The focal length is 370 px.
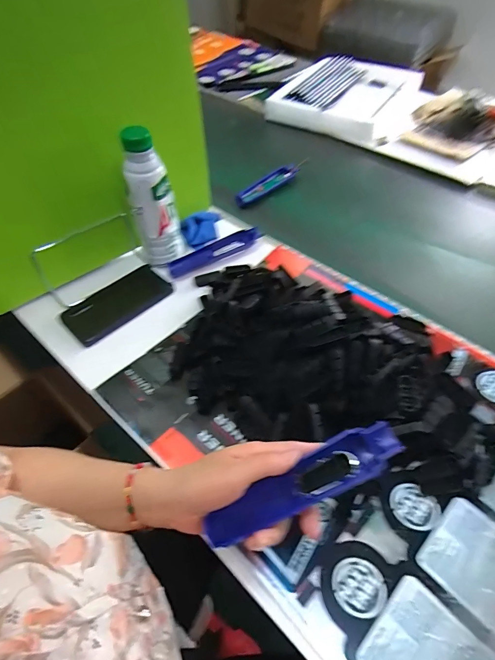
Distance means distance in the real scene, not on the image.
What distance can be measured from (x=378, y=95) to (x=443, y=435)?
3.534 ft

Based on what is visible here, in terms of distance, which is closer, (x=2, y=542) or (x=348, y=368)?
(x=2, y=542)

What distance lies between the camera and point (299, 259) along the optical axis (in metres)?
0.600

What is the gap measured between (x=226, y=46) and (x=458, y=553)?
1.695 m

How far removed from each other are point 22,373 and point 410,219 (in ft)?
3.412

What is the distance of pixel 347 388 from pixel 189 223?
15.86 inches

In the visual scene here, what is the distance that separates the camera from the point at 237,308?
0.470 m

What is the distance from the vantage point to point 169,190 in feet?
1.721

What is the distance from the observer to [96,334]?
19.79 inches

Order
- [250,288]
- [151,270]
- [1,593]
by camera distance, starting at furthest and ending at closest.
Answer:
[151,270]
[250,288]
[1,593]

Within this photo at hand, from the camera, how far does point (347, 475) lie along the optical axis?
12.25 inches

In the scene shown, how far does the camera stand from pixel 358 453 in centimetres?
31.4

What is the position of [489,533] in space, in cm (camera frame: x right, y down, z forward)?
(22.8, 19.1, 34.7)

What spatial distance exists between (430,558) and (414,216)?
0.642m

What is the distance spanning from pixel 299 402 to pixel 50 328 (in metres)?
0.367

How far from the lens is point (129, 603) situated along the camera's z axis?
0.267 meters

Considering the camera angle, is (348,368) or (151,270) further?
(151,270)

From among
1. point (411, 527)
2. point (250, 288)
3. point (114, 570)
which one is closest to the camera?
point (114, 570)

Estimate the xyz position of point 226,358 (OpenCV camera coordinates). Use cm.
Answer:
(-2.5, 3.4, 44.4)

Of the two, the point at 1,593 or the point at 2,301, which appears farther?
the point at 2,301

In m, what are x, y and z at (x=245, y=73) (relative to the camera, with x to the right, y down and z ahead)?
(-0.006, -0.887, 1.265)

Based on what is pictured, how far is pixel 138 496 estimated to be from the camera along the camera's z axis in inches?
12.31

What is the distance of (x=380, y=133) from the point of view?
88.9 centimetres
